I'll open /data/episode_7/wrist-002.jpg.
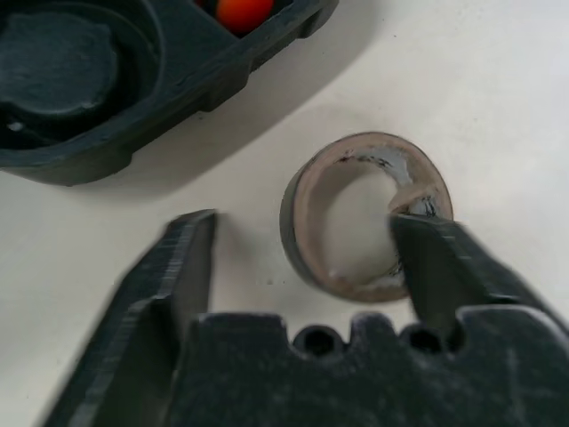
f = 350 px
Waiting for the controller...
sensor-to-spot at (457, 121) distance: 135 mm
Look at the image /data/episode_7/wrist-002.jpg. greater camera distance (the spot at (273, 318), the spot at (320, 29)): the spot at (320, 29)
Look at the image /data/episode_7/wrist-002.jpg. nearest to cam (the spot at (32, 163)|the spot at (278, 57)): the spot at (32, 163)
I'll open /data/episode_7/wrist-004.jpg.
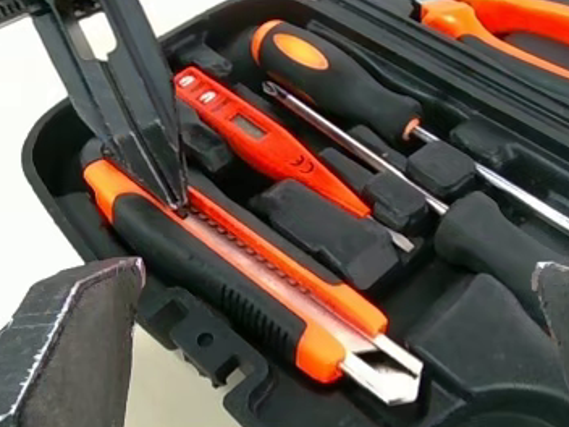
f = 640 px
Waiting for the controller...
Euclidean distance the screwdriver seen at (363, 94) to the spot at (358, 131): 16 mm
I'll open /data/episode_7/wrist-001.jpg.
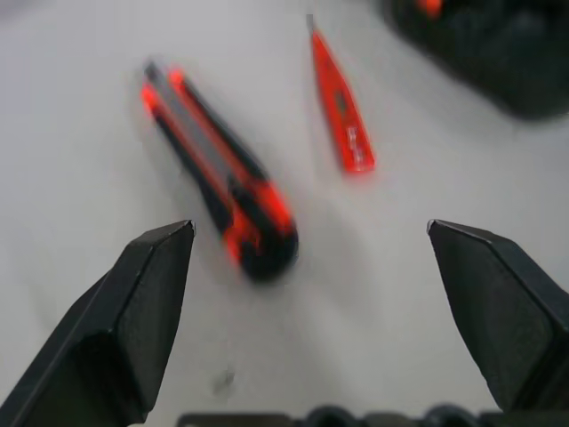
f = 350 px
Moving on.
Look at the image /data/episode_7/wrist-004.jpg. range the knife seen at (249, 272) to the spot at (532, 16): 164 mm
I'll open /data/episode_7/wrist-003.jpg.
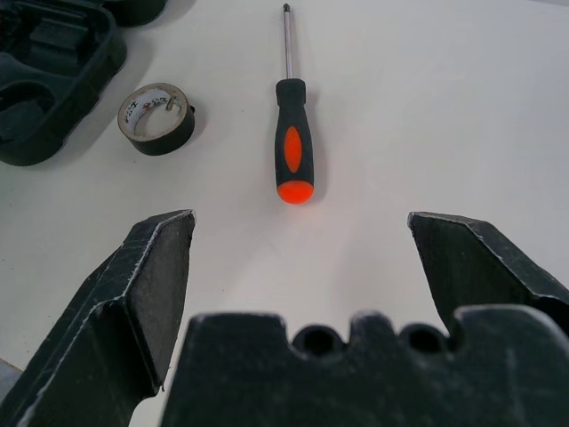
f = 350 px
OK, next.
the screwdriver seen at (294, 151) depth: 237 mm
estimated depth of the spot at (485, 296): 69 mm
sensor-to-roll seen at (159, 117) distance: 268 mm
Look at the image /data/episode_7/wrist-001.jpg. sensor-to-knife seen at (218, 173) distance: 179 mm
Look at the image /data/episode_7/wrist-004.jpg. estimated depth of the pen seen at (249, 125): 242 mm
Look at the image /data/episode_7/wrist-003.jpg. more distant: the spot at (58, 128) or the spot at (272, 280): the spot at (58, 128)
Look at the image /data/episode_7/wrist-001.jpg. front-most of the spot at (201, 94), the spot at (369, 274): the spot at (369, 274)
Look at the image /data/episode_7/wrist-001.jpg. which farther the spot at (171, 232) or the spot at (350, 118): the spot at (350, 118)
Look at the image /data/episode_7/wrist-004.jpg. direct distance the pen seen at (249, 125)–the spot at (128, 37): 58 mm
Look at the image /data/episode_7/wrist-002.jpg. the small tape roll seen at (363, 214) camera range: 118 mm
